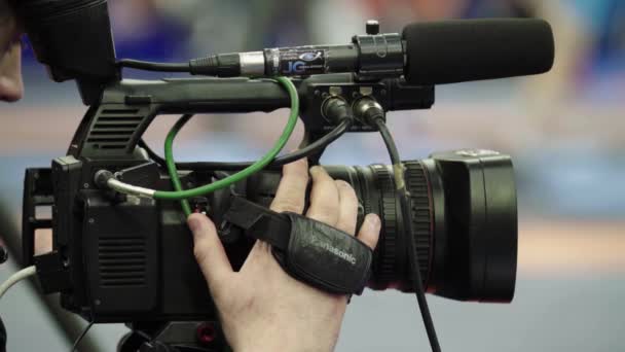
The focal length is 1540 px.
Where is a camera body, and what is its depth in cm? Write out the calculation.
Position in the image: (150, 231)
Edge pixels: (39, 272), (397, 78)
Size in pixels = sqrt((397 - 39)**2 + (272 - 78)**2) = 407 px
Physical size ~ 28.3 cm
Distance from the camera = focal length * physical size / size in pixels = 1540 * 28.3 / 407 = 107.1 cm
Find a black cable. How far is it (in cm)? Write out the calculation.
Position in the image: (271, 166)
Edge pixels: (152, 160), (350, 127)
Size in pixels = sqrt((350 - 152)**2 + (160 - 127)**2) = 201 px
Physical size ~ 13.7 cm
Distance from the camera = focal length * physical size / size in pixels = 1540 * 13.7 / 201 = 105.0 cm
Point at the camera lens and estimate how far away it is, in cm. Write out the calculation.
Position in the image: (445, 223)
Edge pixels: (326, 168), (515, 260)
Size in pixels = sqrt((515 - 326)**2 + (260 - 168)**2) = 210 px
Physical size ~ 15.5 cm
Distance from the camera = focal length * physical size / size in pixels = 1540 * 15.5 / 210 = 113.7 cm
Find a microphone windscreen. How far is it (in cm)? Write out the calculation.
Position in the image: (476, 49)
Edge pixels: (407, 55), (553, 44)
Size in pixels = sqrt((553 - 407)**2 + (55 - 44)**2) = 146 px
Physical size ~ 10.2 cm
Distance from the camera = focal length * physical size / size in pixels = 1540 * 10.2 / 146 = 107.6 cm
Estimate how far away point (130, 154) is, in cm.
107.4
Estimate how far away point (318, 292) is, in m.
1.055
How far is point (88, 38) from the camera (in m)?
1.052
